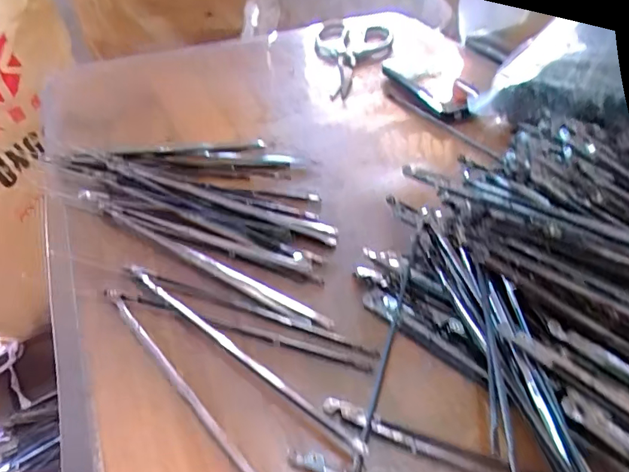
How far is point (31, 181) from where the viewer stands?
0.787 m

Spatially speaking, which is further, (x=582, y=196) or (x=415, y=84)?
(x=415, y=84)

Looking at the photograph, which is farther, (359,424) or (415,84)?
(415,84)

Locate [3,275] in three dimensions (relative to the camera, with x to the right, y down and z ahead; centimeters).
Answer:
(-51.4, 6.5, 78.9)

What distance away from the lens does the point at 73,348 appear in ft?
0.877

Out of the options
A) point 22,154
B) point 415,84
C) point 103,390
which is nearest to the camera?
point 103,390

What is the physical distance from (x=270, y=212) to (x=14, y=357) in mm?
783

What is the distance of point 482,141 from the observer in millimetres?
465

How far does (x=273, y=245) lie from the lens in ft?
1.057

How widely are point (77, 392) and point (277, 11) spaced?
0.818 meters

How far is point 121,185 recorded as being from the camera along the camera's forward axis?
1.191 feet

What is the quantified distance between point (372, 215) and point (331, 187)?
1.88 inches

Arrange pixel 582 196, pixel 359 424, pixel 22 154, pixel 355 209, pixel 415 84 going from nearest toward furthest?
pixel 359 424, pixel 582 196, pixel 355 209, pixel 415 84, pixel 22 154

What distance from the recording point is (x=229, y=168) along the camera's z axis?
393 mm

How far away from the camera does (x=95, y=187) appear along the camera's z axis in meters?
0.371

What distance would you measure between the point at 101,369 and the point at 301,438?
11.6 cm

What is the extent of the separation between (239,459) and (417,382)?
0.098 meters

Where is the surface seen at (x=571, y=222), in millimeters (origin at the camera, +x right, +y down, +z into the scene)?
(145, -8, 269)

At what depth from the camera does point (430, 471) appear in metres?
0.213

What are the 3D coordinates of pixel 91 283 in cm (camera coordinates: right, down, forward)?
(-14.0, 3.0, 30.0)

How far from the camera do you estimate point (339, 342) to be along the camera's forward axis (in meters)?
0.264

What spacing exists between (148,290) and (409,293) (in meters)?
0.156

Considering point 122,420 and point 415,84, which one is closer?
point 122,420
